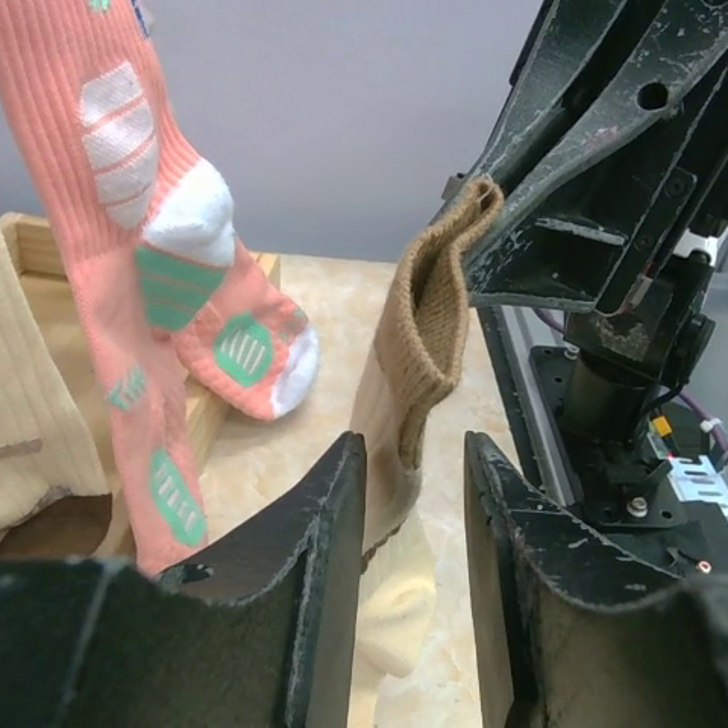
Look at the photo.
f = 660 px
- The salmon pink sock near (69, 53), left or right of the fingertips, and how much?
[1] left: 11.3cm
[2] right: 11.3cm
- 1
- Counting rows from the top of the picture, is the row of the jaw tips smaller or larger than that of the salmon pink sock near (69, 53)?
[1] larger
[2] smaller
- 1
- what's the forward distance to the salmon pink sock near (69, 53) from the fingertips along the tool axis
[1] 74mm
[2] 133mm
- 2
